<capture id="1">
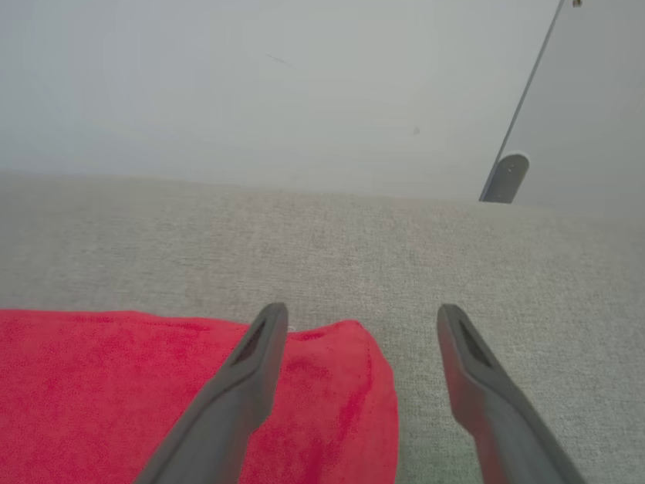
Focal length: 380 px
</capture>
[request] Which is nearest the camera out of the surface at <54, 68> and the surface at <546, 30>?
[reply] surface at <546, 30>
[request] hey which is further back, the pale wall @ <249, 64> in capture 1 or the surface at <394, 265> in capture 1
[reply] pale wall @ <249, 64> in capture 1
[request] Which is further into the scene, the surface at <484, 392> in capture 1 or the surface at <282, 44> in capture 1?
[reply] surface at <282, 44> in capture 1
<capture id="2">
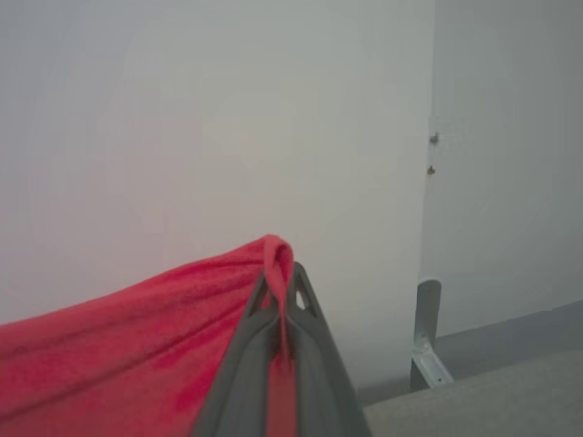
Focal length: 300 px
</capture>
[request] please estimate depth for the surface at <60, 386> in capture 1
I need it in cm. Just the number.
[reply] 17.4
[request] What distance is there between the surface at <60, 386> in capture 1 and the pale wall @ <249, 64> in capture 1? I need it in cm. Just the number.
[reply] 32.2
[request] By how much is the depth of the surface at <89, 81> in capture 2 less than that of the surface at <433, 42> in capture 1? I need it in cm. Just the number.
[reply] 9.5
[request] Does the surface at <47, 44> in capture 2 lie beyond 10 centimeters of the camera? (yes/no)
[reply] yes
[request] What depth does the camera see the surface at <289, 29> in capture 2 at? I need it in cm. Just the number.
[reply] 29.2
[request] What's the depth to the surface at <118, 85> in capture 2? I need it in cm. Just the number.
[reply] 26.7
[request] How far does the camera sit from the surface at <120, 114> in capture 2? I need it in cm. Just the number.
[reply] 27.4
